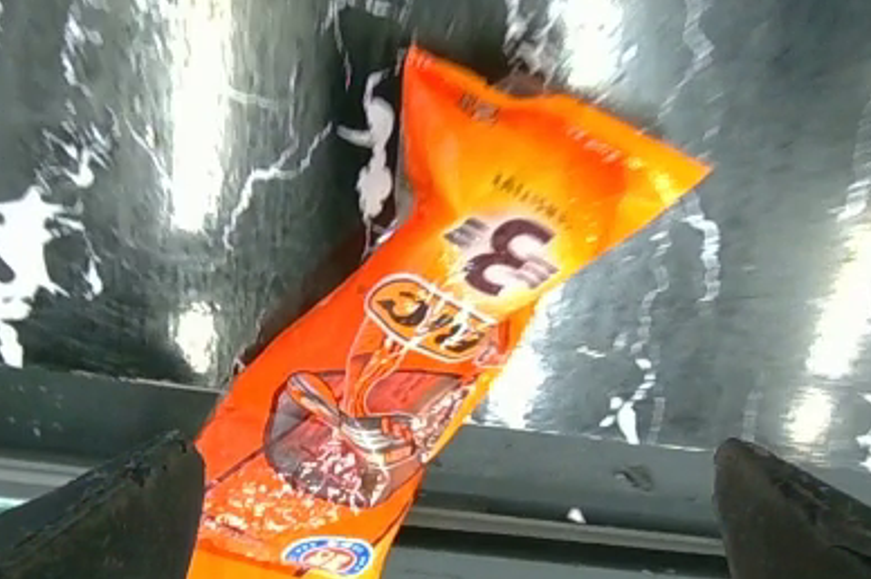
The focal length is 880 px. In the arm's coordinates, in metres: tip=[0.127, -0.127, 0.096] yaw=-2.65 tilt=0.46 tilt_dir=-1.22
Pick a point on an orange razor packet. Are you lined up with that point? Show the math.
Orange razor packet: pixel (319, 443)
Going straight down, the gripper lands at: (449, 338)
Gap right in the image ≈ -0.032 m
Gap up in the image ≈ -0.030 m
Image right, in the arm's axes = (cos(yaw), sin(yaw)) = (cos(-2.65), sin(-2.65)) = (-0.882, -0.472)
Image up, in the arm's axes = (-sin(yaw), cos(yaw)) = (0.472, -0.882)
Move = gap right · image right + gap up · image up = -0.032 · (-0.882, -0.472) + (-0.030) · (0.472, -0.882) = (0.014, 0.042) m
New position = tip + move = (0.127, -0.127) + (0.014, 0.042) = (0.141, -0.085) m
Distance to move = √(0.014² + 0.042²) = 0.044 m
Lined up (within 0.02 m)? 0.044 ≥ 0.02, so no
